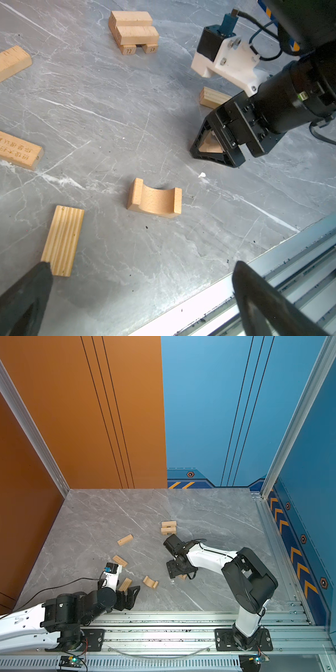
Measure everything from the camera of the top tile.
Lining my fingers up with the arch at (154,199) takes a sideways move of 0.7 in to the right.
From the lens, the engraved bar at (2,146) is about 8.2 in away.
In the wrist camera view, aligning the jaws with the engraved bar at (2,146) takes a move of 6.0 in to the left and 0.4 in up.
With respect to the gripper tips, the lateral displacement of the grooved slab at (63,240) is 3.0 in to the left.
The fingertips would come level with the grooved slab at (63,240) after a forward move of 3.0 in.
